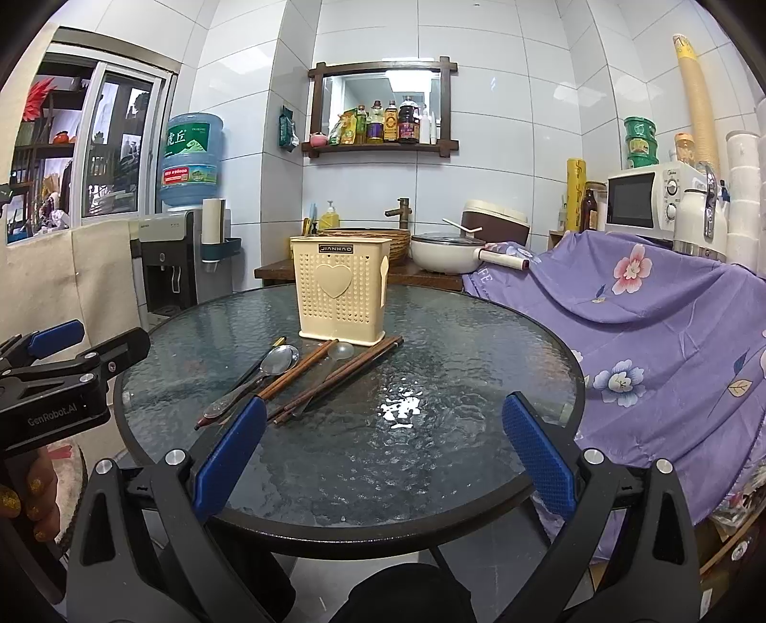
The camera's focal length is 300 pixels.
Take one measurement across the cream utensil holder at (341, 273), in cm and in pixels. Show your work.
Physical size ≈ 13.7 cm
Edges: (297, 288), (385, 292)
Size in pixels = √((385 - 297)² + (292 - 288)²) = 88 px
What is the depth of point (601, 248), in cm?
79.8
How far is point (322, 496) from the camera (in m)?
0.181
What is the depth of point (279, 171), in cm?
117.8
